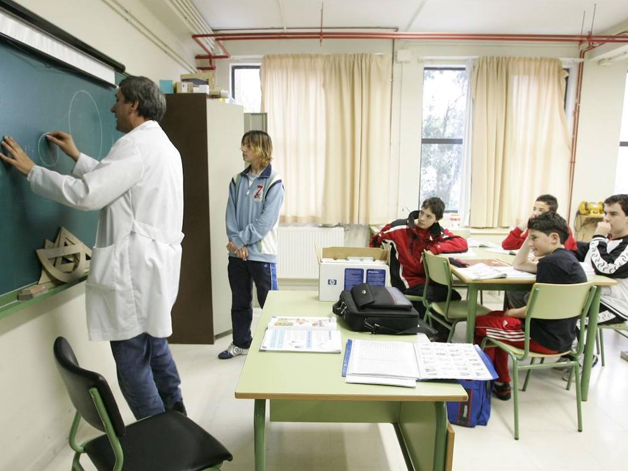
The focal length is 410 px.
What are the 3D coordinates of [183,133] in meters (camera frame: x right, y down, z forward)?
(-0.98, -0.76, 3.01)

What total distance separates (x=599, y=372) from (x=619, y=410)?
522mm

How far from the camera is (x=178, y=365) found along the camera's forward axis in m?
2.84

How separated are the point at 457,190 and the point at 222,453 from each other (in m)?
4.43

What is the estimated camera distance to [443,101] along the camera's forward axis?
4.89m

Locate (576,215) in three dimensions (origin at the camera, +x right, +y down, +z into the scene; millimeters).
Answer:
(3108, -236, 4945)

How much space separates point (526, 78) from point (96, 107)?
14.6 feet

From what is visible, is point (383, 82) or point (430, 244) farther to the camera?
point (383, 82)

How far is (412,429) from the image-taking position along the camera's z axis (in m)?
1.65

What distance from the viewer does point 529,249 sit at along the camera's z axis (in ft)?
9.14

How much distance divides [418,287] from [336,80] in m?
2.59

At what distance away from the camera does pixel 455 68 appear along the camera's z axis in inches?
191

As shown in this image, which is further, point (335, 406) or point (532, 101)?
point (532, 101)

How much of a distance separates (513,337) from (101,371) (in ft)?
7.82

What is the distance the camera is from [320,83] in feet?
14.9

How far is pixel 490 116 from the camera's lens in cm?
462

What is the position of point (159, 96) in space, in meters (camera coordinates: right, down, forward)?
(-0.67, -0.60, 1.74)

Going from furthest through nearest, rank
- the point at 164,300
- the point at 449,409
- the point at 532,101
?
the point at 532,101
the point at 449,409
the point at 164,300

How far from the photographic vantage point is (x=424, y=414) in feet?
4.95

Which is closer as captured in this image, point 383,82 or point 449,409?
point 449,409

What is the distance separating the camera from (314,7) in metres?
3.84

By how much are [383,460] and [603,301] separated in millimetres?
1860

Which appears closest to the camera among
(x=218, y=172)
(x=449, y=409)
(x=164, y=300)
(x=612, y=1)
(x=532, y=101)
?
(x=164, y=300)
